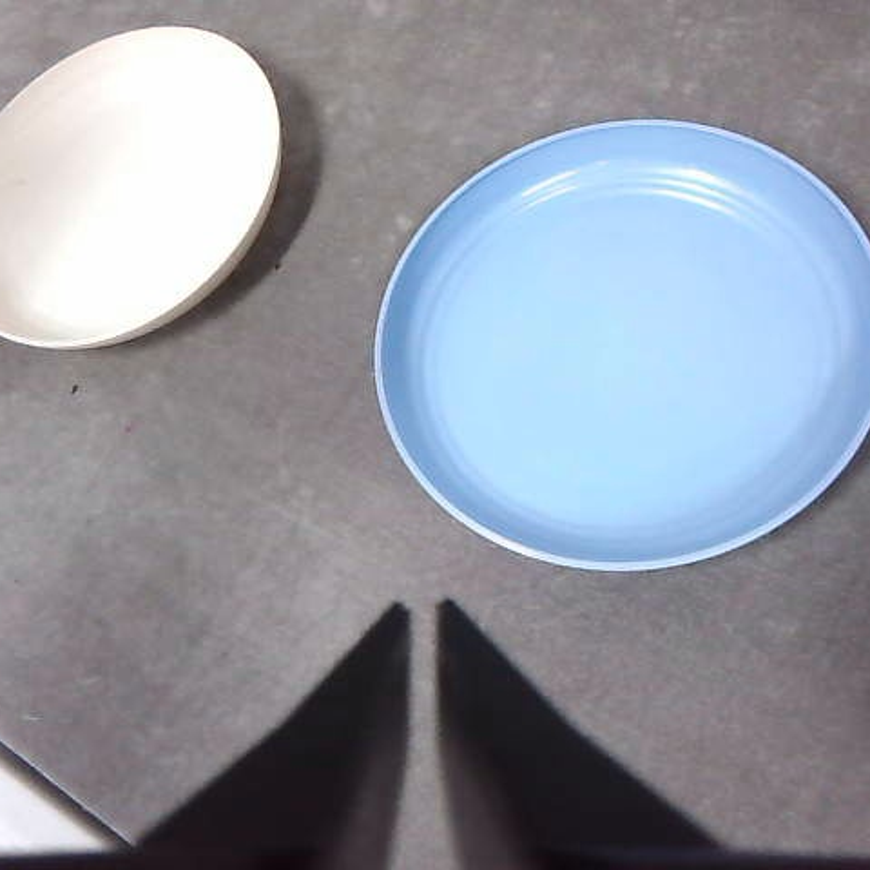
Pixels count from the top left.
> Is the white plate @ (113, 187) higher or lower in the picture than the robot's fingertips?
Higher
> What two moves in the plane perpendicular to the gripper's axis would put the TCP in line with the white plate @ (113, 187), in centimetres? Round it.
17 cm left / 3 cm up
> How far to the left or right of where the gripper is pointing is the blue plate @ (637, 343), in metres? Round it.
0.09 m right
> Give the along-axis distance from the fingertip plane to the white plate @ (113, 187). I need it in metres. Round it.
About 0.38 m
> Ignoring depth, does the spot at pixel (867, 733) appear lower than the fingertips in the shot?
Yes
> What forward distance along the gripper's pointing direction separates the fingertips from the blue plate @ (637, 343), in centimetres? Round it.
About 23 cm
